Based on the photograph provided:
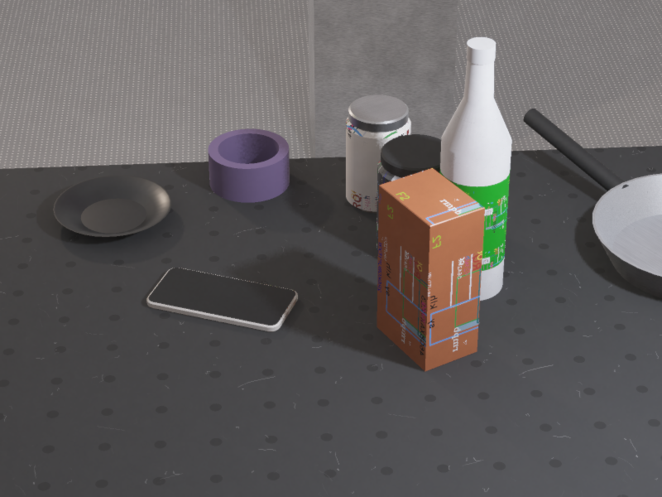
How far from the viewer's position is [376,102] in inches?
78.40

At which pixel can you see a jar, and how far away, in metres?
(368, 142), 1.963 metres

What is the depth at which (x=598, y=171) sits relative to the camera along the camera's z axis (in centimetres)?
200.8

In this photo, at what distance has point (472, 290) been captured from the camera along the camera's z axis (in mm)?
1733

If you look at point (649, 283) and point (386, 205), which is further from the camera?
point (649, 283)

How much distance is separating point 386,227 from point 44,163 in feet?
6.58

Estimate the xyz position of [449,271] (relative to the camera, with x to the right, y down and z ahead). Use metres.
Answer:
(0.122, 0.023, 1.701)

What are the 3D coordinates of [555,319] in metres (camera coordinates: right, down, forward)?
(0.248, 0.078, 1.834)

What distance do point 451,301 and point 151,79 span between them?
92.03 inches

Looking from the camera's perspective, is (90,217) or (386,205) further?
(90,217)

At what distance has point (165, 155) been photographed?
3644mm

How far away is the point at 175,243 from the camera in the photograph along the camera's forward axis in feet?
6.45

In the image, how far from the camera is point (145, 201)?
203.2cm

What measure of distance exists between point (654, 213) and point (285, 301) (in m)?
0.48

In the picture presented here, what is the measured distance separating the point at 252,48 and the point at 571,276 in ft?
7.51

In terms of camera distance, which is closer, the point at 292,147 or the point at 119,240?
the point at 119,240

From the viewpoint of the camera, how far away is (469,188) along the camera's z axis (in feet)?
5.85

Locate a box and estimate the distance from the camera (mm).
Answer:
(429, 267), 1683 mm

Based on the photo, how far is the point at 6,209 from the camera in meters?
2.03
